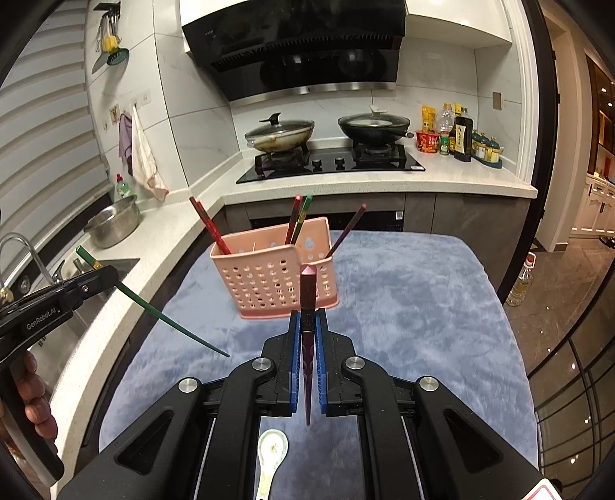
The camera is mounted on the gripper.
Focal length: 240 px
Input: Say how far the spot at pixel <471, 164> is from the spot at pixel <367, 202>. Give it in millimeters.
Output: 615
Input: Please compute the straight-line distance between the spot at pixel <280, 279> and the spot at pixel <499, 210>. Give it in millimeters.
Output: 937
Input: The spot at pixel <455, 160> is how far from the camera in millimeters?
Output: 915
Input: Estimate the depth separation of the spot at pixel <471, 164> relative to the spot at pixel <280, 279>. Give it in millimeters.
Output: 502
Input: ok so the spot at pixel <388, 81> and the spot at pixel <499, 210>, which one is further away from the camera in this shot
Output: spot at pixel <388, 81>
